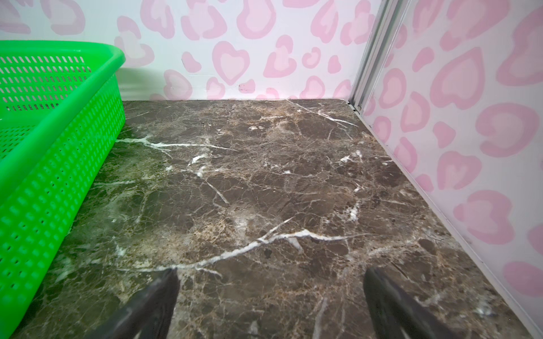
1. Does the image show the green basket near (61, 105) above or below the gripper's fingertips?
Above
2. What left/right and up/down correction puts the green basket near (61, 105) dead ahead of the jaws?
Left: 17.6 centimeters, up: 6.1 centimeters
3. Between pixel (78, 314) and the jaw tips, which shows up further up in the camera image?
The jaw tips
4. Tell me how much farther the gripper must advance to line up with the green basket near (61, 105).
About 10.8 centimeters
